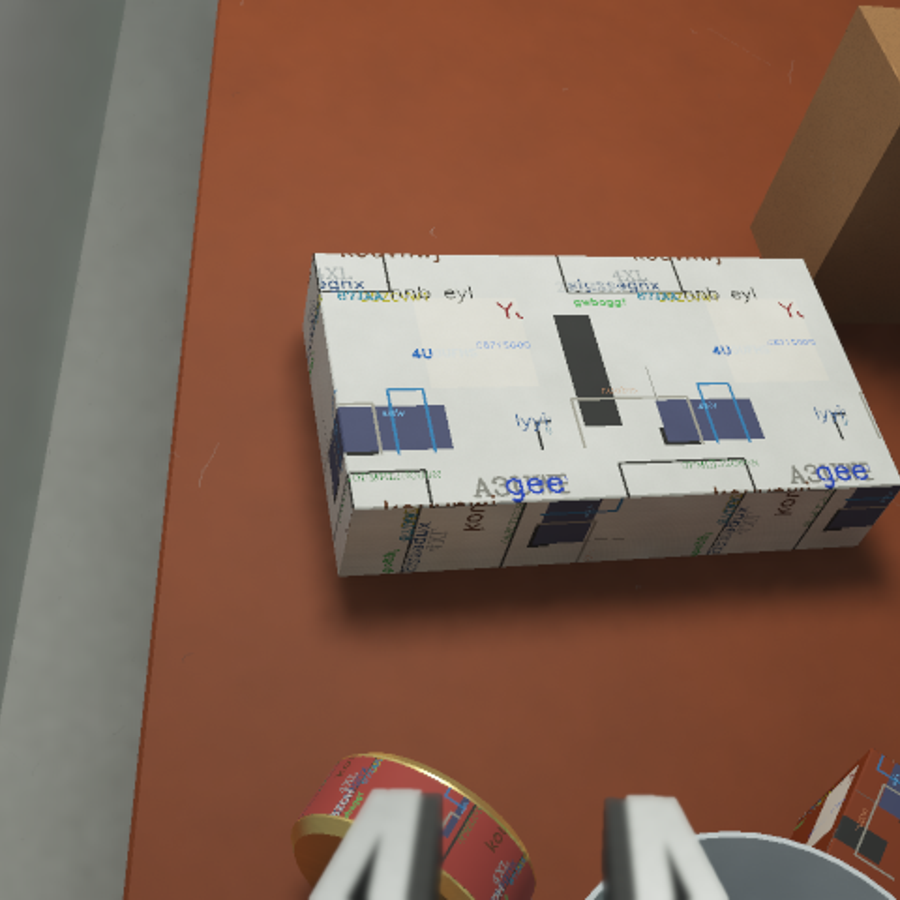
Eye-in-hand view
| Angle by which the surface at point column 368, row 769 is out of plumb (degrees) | 48 |
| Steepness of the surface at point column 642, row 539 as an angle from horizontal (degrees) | 90 |
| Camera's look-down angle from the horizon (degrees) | 52 |
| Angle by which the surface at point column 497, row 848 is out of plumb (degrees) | 56 |
